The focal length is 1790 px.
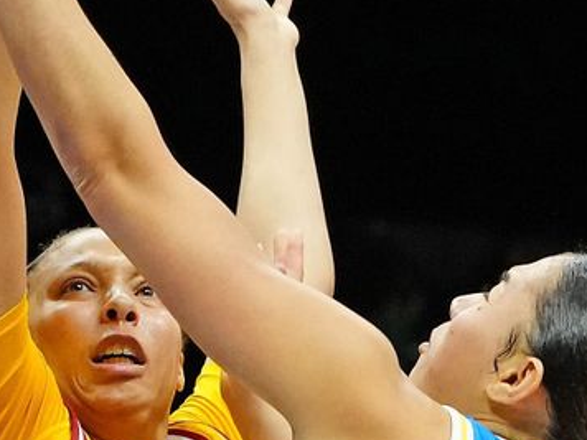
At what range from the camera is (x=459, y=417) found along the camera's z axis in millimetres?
2084

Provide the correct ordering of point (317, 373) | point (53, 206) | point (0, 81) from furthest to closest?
point (53, 206), point (0, 81), point (317, 373)

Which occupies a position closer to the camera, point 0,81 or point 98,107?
point 98,107

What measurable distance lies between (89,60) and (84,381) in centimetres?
89

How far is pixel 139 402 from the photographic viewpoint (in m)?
2.77

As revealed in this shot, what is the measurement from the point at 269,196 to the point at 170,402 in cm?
37

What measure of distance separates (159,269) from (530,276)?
1.74ft

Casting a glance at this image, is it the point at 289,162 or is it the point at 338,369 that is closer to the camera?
the point at 338,369

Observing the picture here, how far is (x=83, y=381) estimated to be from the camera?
110 inches

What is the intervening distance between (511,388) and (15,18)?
750mm

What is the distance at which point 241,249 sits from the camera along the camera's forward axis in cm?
203

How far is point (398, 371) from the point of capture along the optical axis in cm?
199

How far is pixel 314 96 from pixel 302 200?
815cm

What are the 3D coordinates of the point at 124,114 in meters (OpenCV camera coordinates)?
(-0.19, -0.12, 2.03)

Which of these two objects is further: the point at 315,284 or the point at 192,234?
the point at 315,284

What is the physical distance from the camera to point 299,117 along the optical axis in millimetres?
2910

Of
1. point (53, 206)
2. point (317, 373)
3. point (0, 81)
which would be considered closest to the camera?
point (317, 373)

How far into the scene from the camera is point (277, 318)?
198cm

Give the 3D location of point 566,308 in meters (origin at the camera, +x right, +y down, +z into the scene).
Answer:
(0.34, 0.11, 2.22)

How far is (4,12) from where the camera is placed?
2041mm

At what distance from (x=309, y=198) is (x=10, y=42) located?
89cm

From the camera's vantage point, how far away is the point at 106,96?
202cm

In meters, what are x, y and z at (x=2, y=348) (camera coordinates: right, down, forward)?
(-0.40, 0.18, 2.45)
